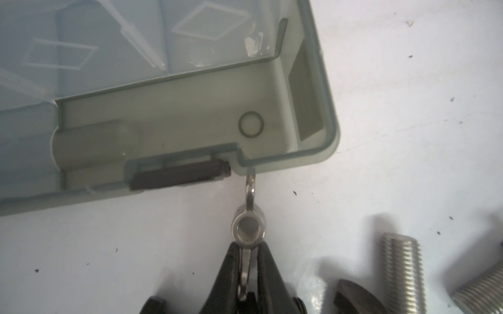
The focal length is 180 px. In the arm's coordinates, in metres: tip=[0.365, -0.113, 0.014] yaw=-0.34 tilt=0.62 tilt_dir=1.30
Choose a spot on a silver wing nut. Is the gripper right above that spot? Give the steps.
Silver wing nut: pixel (248, 226)
Spot straight below the gripper: (247, 254)
Error right in the image ≈ 0.000 m
Error up in the image ≈ 0.014 m
Image right, in the arm's axes = (cos(yaw), sin(yaw)) = (cos(-0.34), sin(-0.34)) = (0.943, -0.333)
Image up, in the arm's axes = (-sin(yaw), cos(yaw)) = (0.333, 0.943)
Move = error right × image right + error up × image up = 0.000 × (0.943, -0.333) + 0.014 × (0.333, 0.943) = (0.005, 0.013) m
Goal = tip + move = (0.365, -0.113) + (0.005, 0.013) = (0.370, -0.100) m
Distance to move = √(0.005² + 0.013²) = 0.014 m
Lined up (within 0.02 m)? 0.014 < 0.02, so yes
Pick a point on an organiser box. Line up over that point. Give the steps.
Organiser box: pixel (330, 130)
Spot straight below the gripper: (247, 254)
Error right in the image ≈ 0.029 m
Error up in the image ≈ 0.052 m
Image right, in the arm's axes = (cos(yaw), sin(yaw)) = (cos(-0.34), sin(-0.34)) = (0.943, -0.333)
Image up, in the arm's axes = (-sin(yaw), cos(yaw)) = (0.333, 0.943)
Move = error right × image right + error up × image up = 0.029 × (0.943, -0.333) + 0.052 × (0.333, 0.943) = (0.045, 0.039) m
Goal = tip + move = (0.365, -0.113) + (0.045, 0.039) = (0.410, -0.074) m
Distance to move = √(0.045² + 0.039²) = 0.060 m
Lined up to begin with (within 0.02 m)? 0.060 ≥ 0.02, so no
